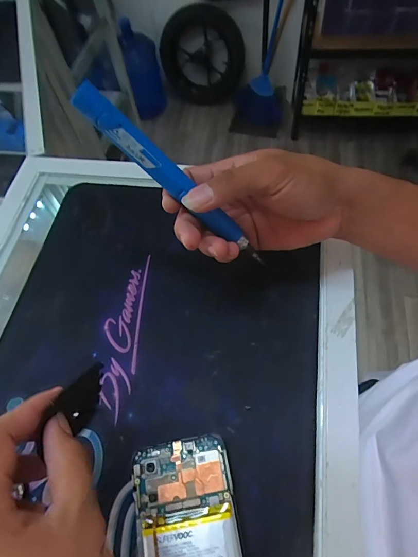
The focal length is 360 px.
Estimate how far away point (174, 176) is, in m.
0.257
